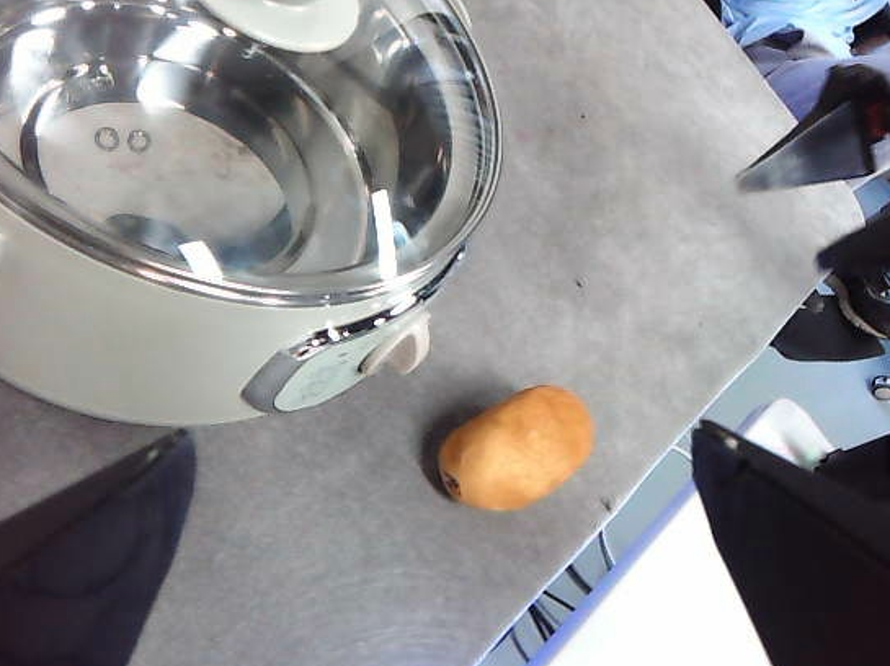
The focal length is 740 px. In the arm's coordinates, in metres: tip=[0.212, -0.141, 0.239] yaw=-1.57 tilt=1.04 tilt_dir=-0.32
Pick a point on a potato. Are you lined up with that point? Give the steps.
Potato: at (510, 454)
Spot straight below the gripper: (172, 655)
Error right in the image ≈ 0.147 m
Error up in the image ≈ 0.102 m
Image right, in the arm's axes = (cos(yaw), sin(yaw)) = (cos(-1.57), sin(-1.57)) = (0.001, -1.000)
Image up, in the arm's axes = (-sin(yaw), cos(yaw)) = (1.000, 0.001)
Move = error right · image right + error up · image up = 0.147 · (0.001, -1.000) + 0.102 · (1.000, 0.001) = (0.102, -0.147) m
Goal = tip + move = (0.212, -0.141) + (0.102, -0.147) = (0.314, -0.288) m
Length of the move = √(0.102² + (-0.147)²) = 0.179 m
Lined up (within 0.02 m)? 0.179 ≥ 0.02, so no
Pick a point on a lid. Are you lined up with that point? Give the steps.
Lid: at (234, 102)
Spot straight below the gripper: (172, 655)
Error right in the image ≈ -0.031 m (as if seen from straight overhead; perspective puts the point's pixel right of the landing spot)
Error up in the image ≈ 0.264 m
Image right, in the arm's axes = (cos(yaw), sin(yaw)) = (cos(-1.57), sin(-1.57)) = (0.001, -1.000)
Image up, in the arm's axes = (-sin(yaw), cos(yaw)) = (1.000, 0.001)
Move = error right · image right + error up · image up = -0.031 · (0.001, -1.000) + 0.264 · (1.000, 0.001) = (0.264, 0.031) m
Goal = tip + move = (0.212, -0.141) + (0.264, 0.031) = (0.476, -0.110) m
Length of the move = √(0.264² + 0.031²) = 0.266 m
Lined up (within 0.02 m)? 0.266 ≥ 0.02, so no
